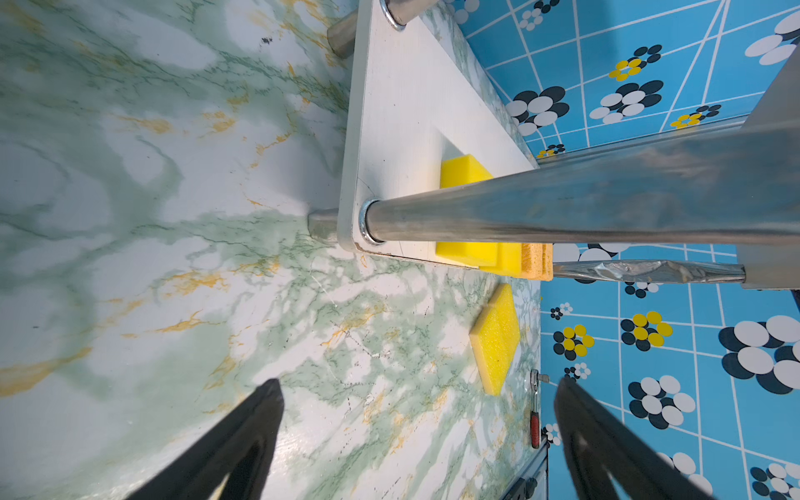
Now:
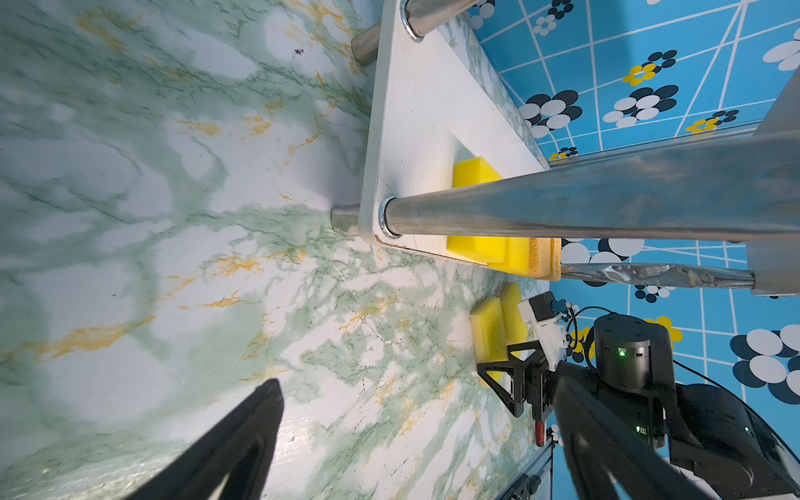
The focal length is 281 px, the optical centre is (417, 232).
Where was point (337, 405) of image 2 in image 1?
[320, 429]
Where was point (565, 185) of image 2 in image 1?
[568, 183]
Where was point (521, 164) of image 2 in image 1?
[511, 162]
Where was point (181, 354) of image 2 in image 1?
[127, 391]
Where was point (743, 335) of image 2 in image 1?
[730, 327]
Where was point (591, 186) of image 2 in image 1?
[598, 184]
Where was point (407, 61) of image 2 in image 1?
[388, 51]
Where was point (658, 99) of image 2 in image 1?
[643, 94]
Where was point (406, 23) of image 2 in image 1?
[386, 10]
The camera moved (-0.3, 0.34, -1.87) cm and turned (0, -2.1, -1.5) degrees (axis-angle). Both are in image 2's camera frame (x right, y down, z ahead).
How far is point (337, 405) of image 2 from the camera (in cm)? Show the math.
In image 1: (320, 429)
Lens distortion: small, but non-square pixels can throw off triangulation
Depth by eye ≈ 24.1 cm
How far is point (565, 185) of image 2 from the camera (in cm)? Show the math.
In image 1: (568, 183)
Lens distortion: small
Corrected for the turn = (568, 183) rotated by (0, 2.1, 1.5) degrees = (583, 186)
Shift in x = 583 − 565 = 18 px
Pixels from centre = 583 − 417 = 166 px
Depth = (focal length × move right − pixels from centre × move ahead) ÷ shift = (281 × (-0.3) − 166 × (-1.87)) ÷ 18 = (-84.3 − (-310.42)) ÷ 18 = 226.12 ÷ 18 = 12.6 cm
